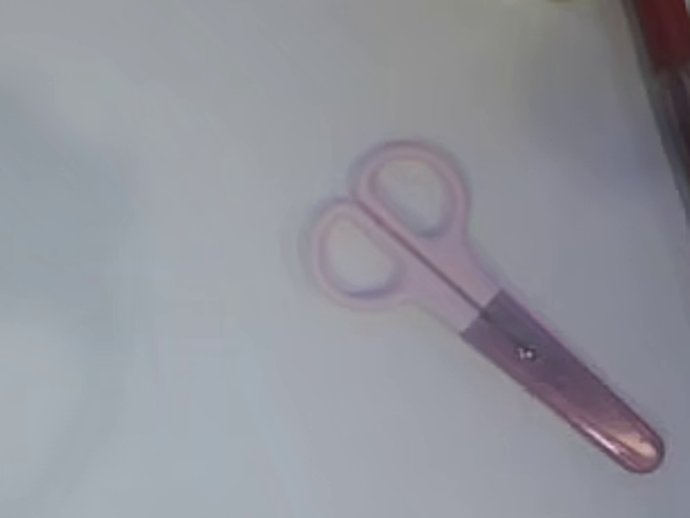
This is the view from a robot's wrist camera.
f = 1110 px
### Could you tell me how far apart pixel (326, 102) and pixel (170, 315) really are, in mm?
roughly 77 millimeters

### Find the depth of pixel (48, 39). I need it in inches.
12.7 inches.

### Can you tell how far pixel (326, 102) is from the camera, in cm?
Around 33.0 centimeters.

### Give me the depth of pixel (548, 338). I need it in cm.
Looks like 33.1 centimeters.

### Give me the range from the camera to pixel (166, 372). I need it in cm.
Pixel (166, 372) sits about 32.1 centimeters away.

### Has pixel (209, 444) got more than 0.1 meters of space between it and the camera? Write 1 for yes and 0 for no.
1

